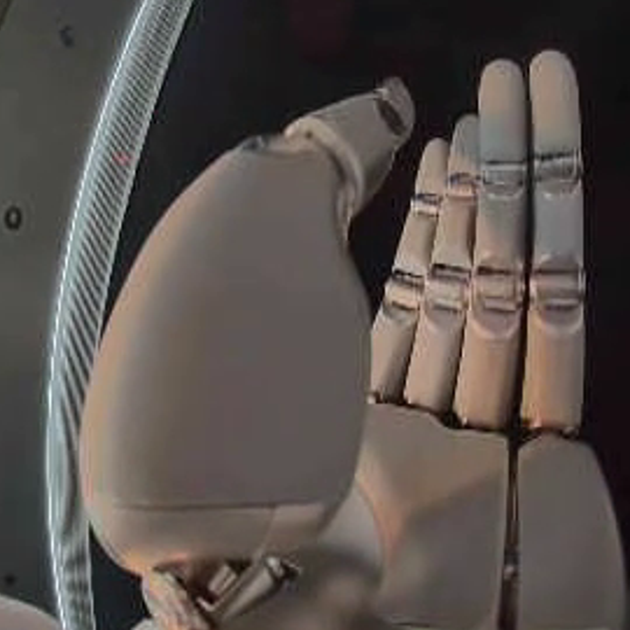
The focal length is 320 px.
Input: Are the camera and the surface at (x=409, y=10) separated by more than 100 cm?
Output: No
